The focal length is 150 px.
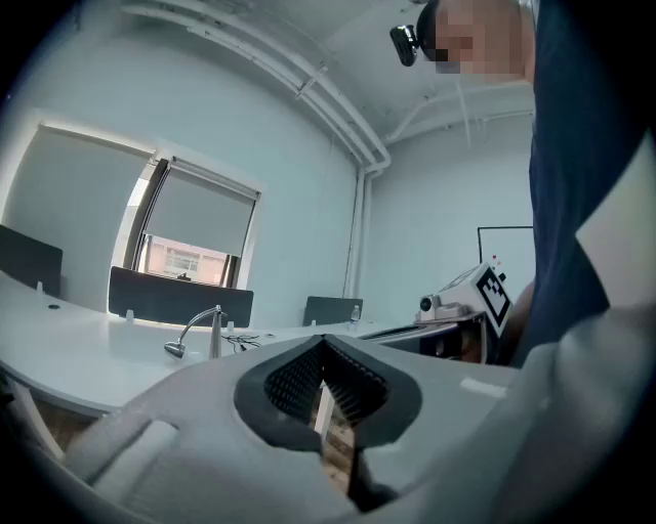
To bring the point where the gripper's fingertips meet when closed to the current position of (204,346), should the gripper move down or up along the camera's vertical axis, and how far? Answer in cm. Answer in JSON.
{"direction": "down", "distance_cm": 33.2}

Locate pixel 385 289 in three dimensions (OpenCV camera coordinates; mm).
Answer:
(674, 319, 1657)

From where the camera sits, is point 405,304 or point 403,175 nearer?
point 405,304

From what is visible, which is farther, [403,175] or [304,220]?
[403,175]

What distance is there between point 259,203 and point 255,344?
1.009m

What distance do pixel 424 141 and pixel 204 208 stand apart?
2722 mm

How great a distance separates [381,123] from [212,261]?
268.2 cm

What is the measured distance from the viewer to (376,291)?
5.634 feet

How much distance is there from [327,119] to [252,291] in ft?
6.128

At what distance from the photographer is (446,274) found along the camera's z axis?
4.237ft

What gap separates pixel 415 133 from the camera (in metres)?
1.692

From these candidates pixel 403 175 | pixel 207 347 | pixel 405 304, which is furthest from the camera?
pixel 403 175

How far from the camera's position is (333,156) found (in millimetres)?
1665

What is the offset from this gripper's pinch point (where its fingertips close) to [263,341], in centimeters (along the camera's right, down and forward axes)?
(-35.5, 39.9, 66.7)

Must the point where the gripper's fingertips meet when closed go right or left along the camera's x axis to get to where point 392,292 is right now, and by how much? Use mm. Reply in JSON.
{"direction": "right", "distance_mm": 720}

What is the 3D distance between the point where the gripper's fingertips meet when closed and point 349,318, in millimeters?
1557

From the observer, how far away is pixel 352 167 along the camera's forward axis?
1947mm

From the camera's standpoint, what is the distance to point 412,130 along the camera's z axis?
1658 millimetres

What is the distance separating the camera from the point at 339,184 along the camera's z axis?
1.721m

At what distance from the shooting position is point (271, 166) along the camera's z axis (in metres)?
1.094

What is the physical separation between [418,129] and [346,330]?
9.033 feet

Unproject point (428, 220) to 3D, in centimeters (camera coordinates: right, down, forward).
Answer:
(114.1, -44.8, 150.1)

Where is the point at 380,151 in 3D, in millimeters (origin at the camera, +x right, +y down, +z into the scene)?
(703, -1399, 1679)

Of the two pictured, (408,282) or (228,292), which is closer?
(228,292)

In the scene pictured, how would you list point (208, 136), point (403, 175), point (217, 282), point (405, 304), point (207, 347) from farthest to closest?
1. point (403, 175)
2. point (405, 304)
3. point (217, 282)
4. point (208, 136)
5. point (207, 347)

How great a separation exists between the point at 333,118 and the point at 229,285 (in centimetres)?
191.6

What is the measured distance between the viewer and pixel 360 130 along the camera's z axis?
5.205ft
